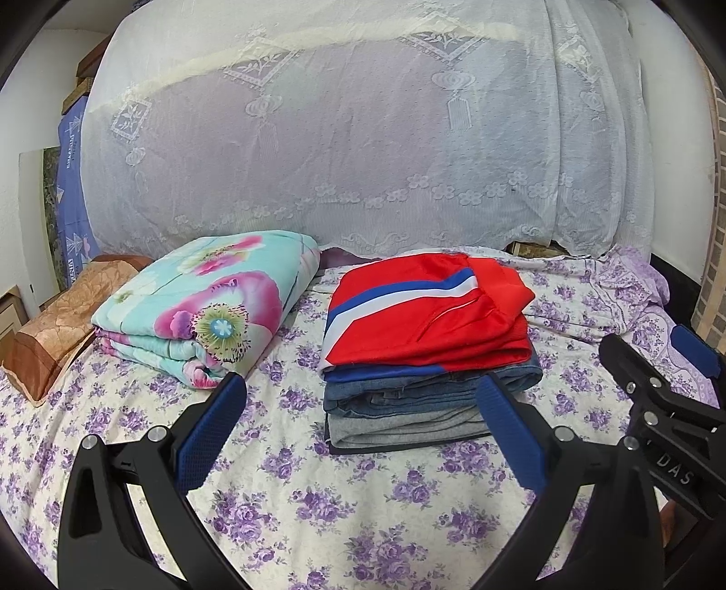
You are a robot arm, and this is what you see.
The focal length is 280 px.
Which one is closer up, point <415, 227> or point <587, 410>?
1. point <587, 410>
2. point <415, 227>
1.
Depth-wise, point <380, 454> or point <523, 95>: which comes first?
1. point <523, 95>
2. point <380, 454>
2.
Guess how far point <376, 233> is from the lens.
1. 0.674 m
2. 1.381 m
1.
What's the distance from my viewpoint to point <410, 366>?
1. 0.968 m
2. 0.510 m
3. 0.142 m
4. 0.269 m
4.
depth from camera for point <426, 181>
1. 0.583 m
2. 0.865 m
1.
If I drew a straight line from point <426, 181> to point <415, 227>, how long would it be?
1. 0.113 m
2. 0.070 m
1.
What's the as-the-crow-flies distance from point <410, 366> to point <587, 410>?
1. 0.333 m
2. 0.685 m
1.
